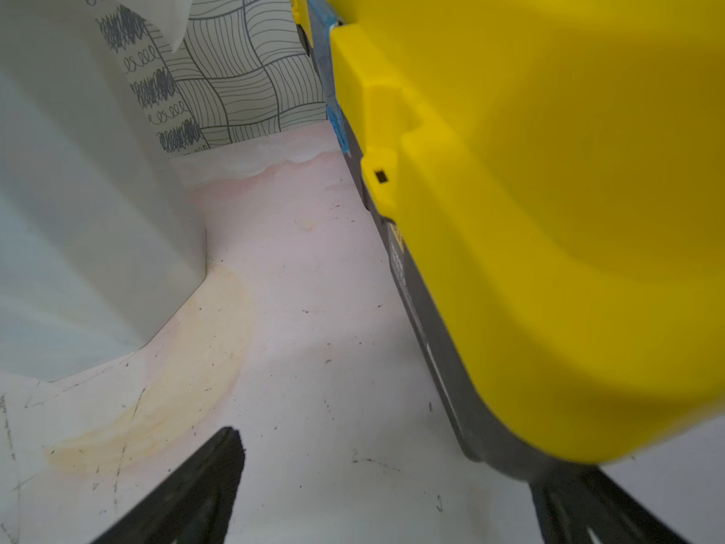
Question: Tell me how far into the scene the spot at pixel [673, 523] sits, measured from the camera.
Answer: 0.137 m.

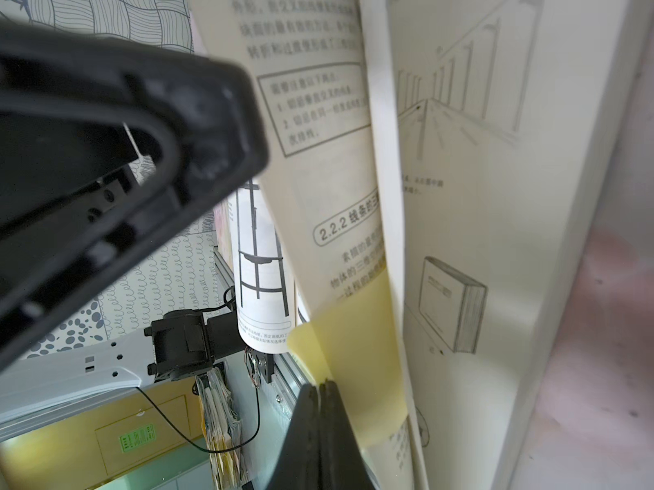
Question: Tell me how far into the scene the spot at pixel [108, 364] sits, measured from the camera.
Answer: 0.337 m.

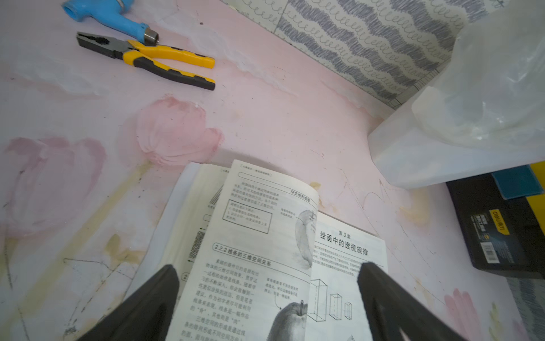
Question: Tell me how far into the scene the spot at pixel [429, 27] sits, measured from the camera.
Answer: 0.406 m.

